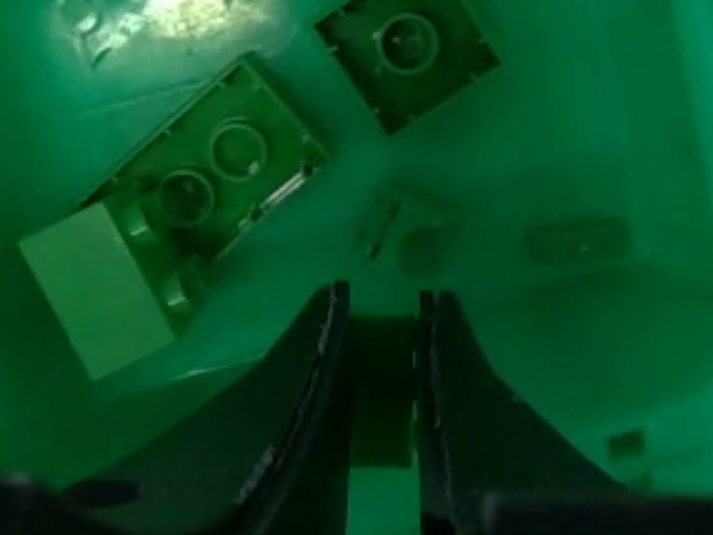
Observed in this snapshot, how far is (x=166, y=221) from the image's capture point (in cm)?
21.6

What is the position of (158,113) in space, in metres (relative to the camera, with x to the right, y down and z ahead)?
(-0.046, -0.036, 0.231)

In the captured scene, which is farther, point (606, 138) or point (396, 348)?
point (606, 138)

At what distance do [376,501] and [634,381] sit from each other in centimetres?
5.2

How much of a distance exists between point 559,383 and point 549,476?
11.4 cm

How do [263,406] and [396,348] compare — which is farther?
[396,348]

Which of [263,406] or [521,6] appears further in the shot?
[521,6]

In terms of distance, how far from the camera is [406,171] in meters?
0.236

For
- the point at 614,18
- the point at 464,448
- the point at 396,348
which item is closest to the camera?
the point at 464,448

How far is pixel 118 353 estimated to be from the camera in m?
0.201

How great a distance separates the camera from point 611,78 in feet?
0.753

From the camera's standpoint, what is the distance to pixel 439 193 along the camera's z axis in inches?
9.35

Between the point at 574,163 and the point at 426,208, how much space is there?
3.8cm

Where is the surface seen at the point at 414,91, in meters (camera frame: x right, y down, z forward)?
(0.013, -0.039, 0.212)

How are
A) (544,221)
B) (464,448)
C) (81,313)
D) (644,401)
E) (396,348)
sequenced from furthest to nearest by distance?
1. (544,221)
2. (81,313)
3. (644,401)
4. (396,348)
5. (464,448)

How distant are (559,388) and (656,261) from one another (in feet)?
0.202

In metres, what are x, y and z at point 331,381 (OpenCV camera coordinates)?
(-0.003, 0.013, 0.116)

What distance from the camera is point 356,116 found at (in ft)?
0.759

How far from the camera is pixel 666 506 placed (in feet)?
0.111

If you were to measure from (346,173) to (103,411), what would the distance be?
0.262 ft

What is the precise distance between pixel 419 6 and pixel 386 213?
5.3 cm

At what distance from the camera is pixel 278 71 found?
22.8 centimetres

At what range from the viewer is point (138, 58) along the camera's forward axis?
0.745 feet
